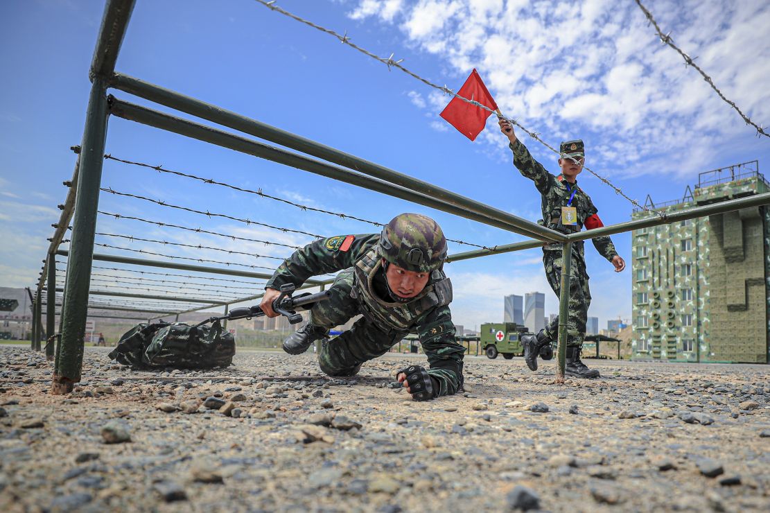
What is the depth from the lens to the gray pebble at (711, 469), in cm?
124.1
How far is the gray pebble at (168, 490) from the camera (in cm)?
100.5
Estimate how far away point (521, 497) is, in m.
1.025
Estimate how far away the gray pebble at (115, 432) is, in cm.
138.9
